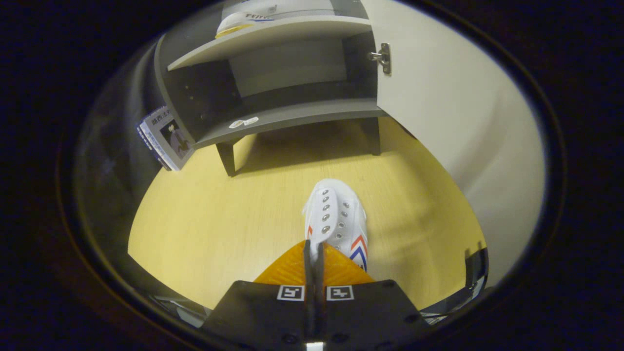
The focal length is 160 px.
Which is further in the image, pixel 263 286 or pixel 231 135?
pixel 231 135

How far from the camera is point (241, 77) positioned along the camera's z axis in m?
0.348

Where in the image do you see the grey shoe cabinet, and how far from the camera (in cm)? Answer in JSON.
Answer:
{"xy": [288, 117], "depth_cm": 21.6}

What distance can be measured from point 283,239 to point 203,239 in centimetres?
16.6

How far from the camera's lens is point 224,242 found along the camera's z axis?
0.734 feet

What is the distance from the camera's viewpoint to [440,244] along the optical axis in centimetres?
16.5

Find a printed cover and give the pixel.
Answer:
(163, 139)

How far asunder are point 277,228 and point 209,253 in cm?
14.5

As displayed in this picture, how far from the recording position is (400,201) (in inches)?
9.07

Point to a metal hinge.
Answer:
(382,58)

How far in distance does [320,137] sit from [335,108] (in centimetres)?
14.5

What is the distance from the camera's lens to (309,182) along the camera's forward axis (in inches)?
11.23

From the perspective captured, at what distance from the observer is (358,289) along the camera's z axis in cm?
6.5

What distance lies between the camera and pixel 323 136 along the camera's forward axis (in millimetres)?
366

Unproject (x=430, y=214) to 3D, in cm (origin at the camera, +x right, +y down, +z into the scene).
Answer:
(18.4, 6.0, 20.3)

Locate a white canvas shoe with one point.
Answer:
[336,219]

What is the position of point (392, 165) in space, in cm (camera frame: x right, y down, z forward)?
(14.9, -3.5, 28.3)

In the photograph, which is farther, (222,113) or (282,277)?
(222,113)

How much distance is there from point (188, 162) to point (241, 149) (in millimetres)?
237

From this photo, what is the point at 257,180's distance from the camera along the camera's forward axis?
0.304 meters

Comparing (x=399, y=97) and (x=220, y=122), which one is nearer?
(x=399, y=97)
